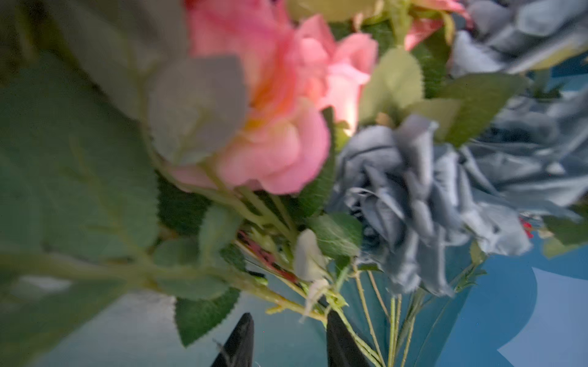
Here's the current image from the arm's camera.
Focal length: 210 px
With respect to the fingers, the stem near (358, 279) is located on the right.
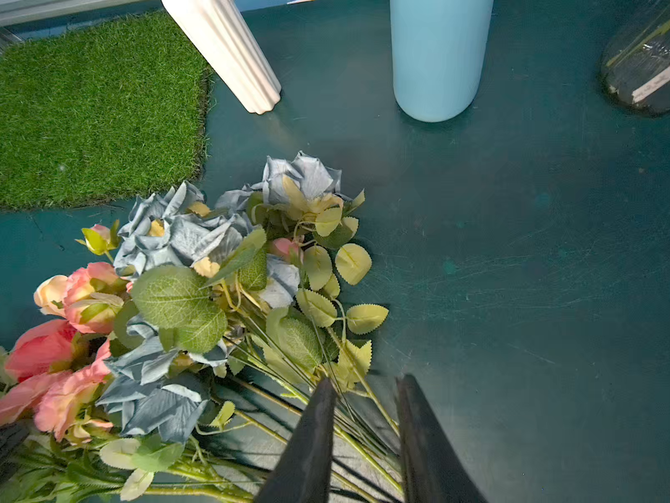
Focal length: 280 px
With respect to the fingers, the blue vase is located on the right.
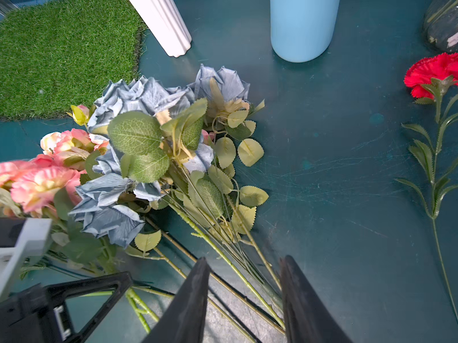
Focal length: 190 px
With respect to the fingers, the blue vase near (302, 19) is located on the right.
